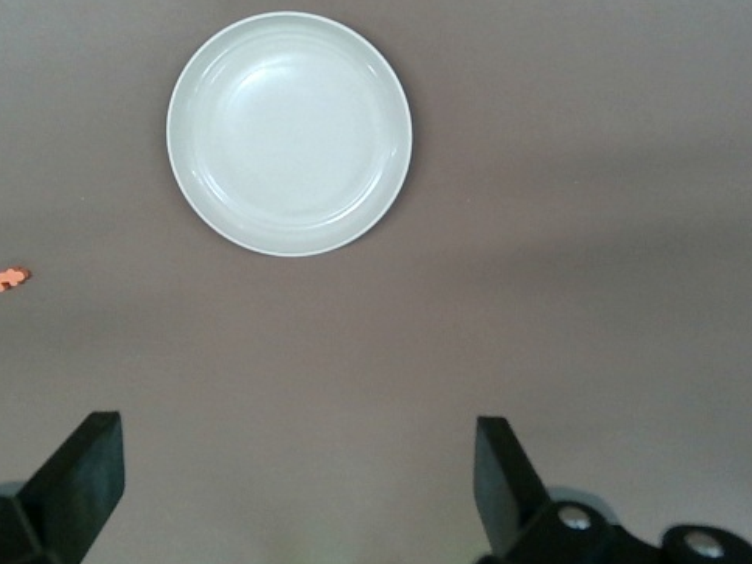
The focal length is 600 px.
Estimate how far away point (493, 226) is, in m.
0.523
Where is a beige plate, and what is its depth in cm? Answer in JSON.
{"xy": [288, 135], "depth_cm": 50.5}
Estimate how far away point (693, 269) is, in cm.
52.8
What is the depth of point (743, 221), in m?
0.516
